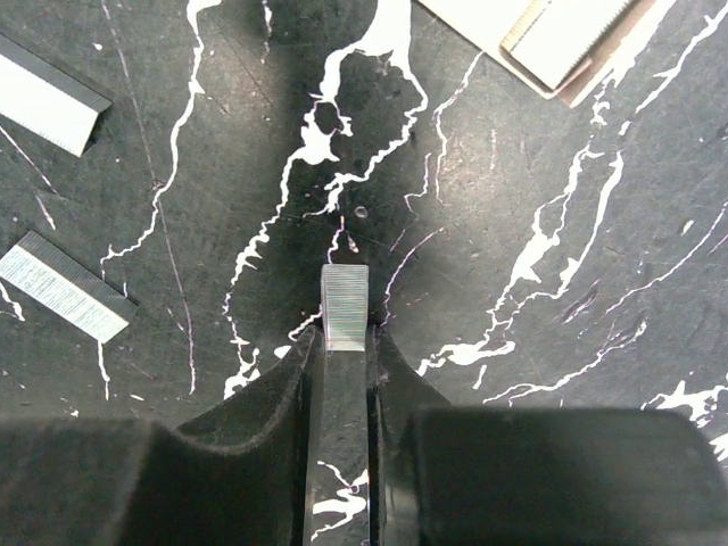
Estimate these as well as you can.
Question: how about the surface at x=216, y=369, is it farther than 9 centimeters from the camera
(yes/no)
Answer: yes

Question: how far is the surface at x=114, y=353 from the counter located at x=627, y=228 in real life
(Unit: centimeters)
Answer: About 15.6 centimeters apart.

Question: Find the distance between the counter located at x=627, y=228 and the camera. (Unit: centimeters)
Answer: 13.0 centimeters or so.

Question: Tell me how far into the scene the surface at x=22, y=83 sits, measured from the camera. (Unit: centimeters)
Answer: Roughly 10.2 centimeters.

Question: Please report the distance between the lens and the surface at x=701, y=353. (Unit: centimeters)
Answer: 15.6 centimeters from the camera.

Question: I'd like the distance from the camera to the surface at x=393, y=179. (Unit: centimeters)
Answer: Its depth is about 12.2 centimeters.

